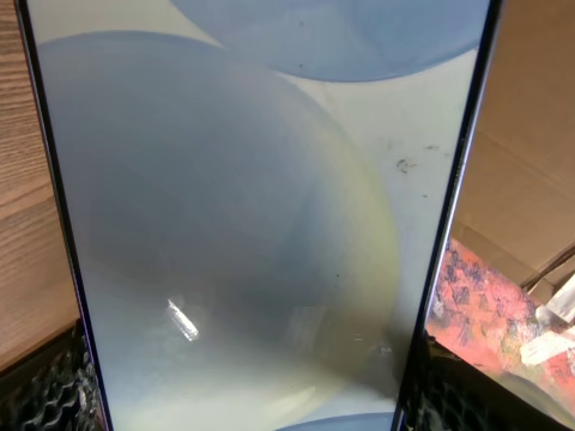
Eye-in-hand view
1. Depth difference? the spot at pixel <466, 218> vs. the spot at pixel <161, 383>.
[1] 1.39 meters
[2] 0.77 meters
[2]
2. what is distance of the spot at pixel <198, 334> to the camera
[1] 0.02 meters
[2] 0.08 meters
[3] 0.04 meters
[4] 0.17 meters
[2]
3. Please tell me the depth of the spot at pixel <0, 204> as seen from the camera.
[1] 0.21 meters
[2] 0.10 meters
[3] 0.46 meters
[1]
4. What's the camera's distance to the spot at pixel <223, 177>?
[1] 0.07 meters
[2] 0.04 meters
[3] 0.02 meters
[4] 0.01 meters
[1]
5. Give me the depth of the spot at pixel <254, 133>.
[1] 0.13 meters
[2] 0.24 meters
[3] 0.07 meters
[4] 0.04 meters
[3]
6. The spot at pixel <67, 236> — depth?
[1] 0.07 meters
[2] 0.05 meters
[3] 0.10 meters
[1]
